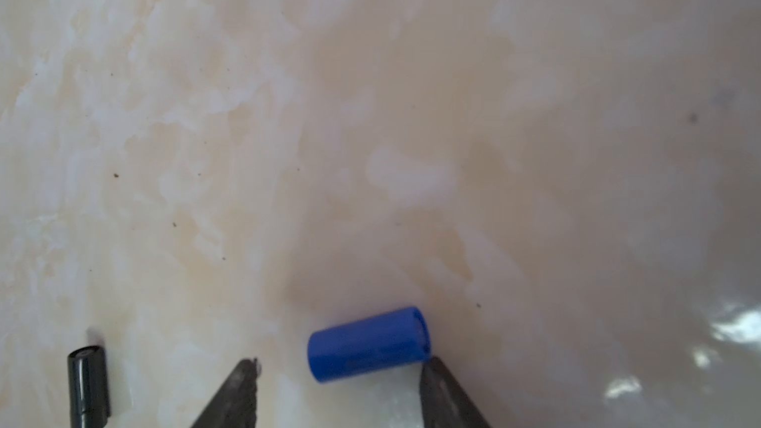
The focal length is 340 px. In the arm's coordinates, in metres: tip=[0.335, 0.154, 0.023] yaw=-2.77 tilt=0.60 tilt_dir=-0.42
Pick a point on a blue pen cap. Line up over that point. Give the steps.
Blue pen cap: pixel (378, 342)
Going straight down, the gripper lands at: (344, 365)
Gap right in the image ≈ 0.011 m
Gap up in the image ≈ 0.009 m
Image right, in the arm's axes = (cos(yaw), sin(yaw)) = (cos(-2.77), sin(-2.77)) = (-0.932, -0.363)
Image up, in the arm's axes = (-sin(yaw), cos(yaw)) = (0.363, -0.932)
Move = gap right * image right + gap up * image up = 0.011 * (-0.932, -0.363) + 0.009 * (0.363, -0.932) = (-0.007, -0.012) m
New position = tip + move = (0.335, 0.154) + (-0.007, -0.012) = (0.328, 0.142) m
Length of the move = sqrt((-0.007)^2 + (-0.012)^2) = 0.014 m
Lined up already (within 0.02 m)? 0.014 < 0.02, so yes
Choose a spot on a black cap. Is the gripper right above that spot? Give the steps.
Black cap: pixel (89, 401)
Going straight down, the gripper lands at: (344, 365)
Gap right in the image ≈ -0.124 m
Gap up in the image ≈ -0.043 m
Image right, in the arm's axes = (cos(yaw), sin(yaw)) = (cos(-2.77), sin(-2.77)) = (-0.932, -0.363)
Image up, in the arm's axes = (-sin(yaw), cos(yaw)) = (0.363, -0.932)
Move = gap right * image right + gap up * image up = -0.124 * (-0.932, -0.363) + (-0.043) * (0.363, -0.932) = (0.100, 0.085) m
New position = tip + move = (0.335, 0.154) + (0.100, 0.085) = (0.435, 0.239) m
Length of the move = sqrt(0.100^2 + 0.085^2) = 0.131 m
Lined up (within 0.02 m)? 0.131 >= 0.02, so no
